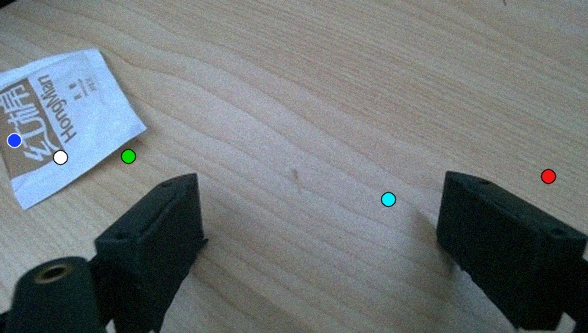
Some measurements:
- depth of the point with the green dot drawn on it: 0.12 m
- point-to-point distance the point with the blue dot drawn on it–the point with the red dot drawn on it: 0.20 m
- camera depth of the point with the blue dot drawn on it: 0.12 m
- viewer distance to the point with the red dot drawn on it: 0.11 m
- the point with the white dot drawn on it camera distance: 0.11 m
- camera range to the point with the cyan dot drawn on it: 0.11 m
